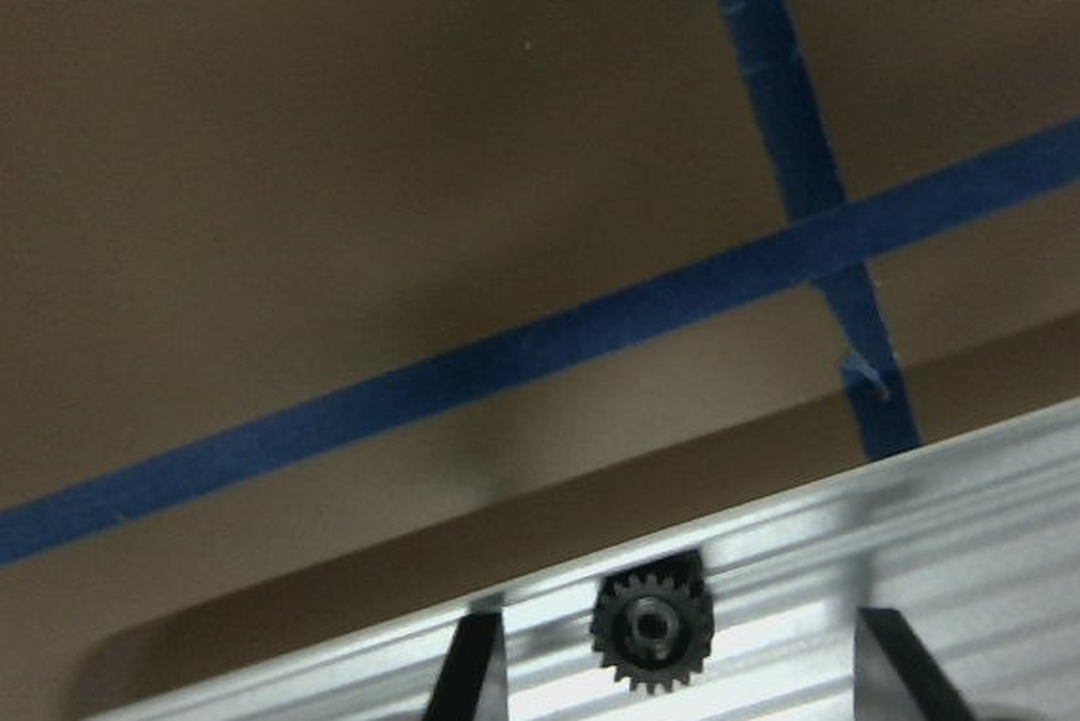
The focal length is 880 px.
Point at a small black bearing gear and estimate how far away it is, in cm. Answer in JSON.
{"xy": [653, 617], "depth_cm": 15.4}
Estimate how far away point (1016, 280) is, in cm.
14.9
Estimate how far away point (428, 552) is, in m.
0.163
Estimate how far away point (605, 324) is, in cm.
15.3
